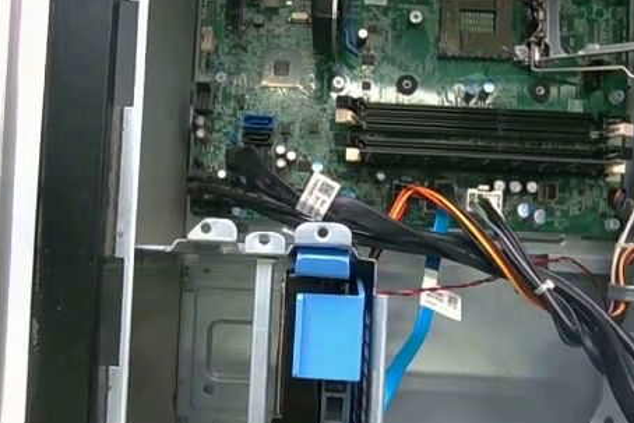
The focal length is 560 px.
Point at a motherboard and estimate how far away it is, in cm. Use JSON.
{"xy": [370, 53], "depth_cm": 31.4}
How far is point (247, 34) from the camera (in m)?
0.315
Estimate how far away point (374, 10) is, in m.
0.316
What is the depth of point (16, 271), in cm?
33.6
